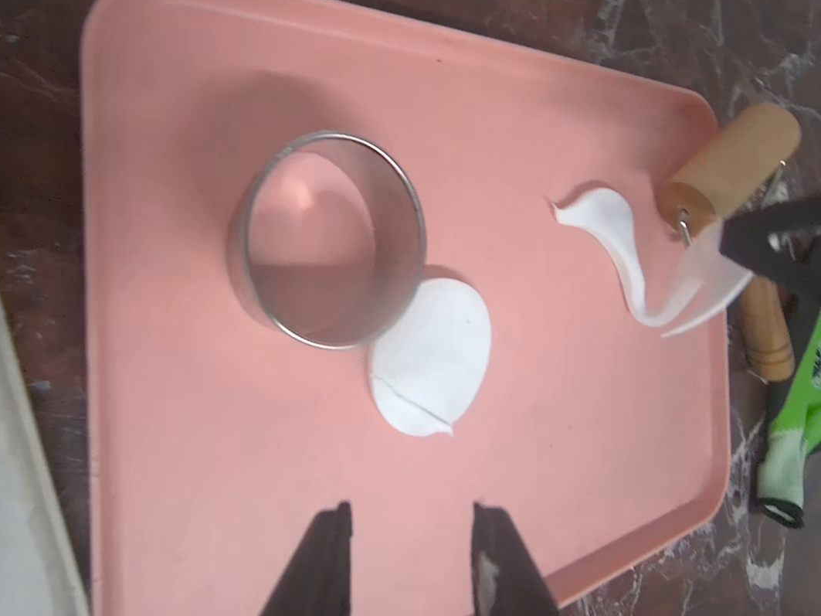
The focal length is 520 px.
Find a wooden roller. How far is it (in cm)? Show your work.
Pixel: (724, 172)
Opposite edges: (671, 224), (788, 111)
Size in pixels = sqrt((788 - 671)^2 + (224 - 111)^2) = 163 px
Physical size: about 10.1 cm
Depth = focal length * physical size / size in pixels = 520 * 10.1 / 163 = 32.2 cm
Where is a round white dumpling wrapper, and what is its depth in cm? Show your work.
Pixel: (431, 355)
Opposite edges: (389, 422), (477, 292)
Size in pixels = sqrt((477 - 389)^2 + (422 - 292)^2) = 157 px
Physical size: about 6.8 cm
Depth = focal length * physical size / size in pixels = 520 * 6.8 / 157 = 22.5 cm
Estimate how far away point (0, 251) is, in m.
0.160
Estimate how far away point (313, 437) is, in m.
0.210
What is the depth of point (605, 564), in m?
0.295
